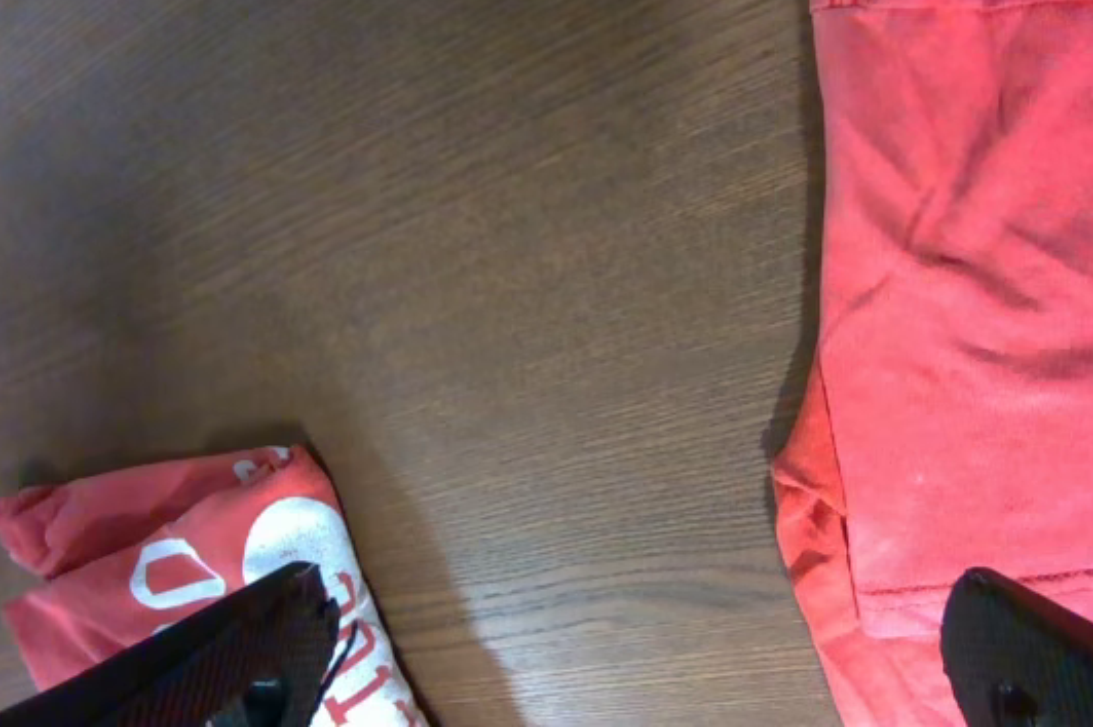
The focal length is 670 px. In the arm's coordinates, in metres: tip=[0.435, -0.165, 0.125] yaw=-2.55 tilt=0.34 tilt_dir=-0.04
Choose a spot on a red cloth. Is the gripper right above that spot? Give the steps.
Red cloth: pixel (1046, 432)
Going straight down, the gripper lands at: (749, 373)
Error right in the image ≈ 0.088 m
Error up in the image ≈ -0.009 m
Image right, in the arm's axes = (cos(yaw), sin(yaw)) = (cos(-2.55), sin(-2.55)) = (-0.830, -0.558)
Image up, in the arm's axes = (-sin(yaw), cos(yaw)) = (0.558, -0.830)
Move = error right × image right + error up × image up = 0.088 × (-0.830, -0.558) + (-0.009) × (0.558, -0.830) = (-0.078, -0.042) m
Goal = tip + move = (0.435, -0.165) + (-0.078, -0.042) = (0.357, -0.207) m
Distance to move = √((-0.078)² + (-0.042)²) = 0.089 m
Lined up (within 0.02 m)? 0.089 ≥ 0.02, so no
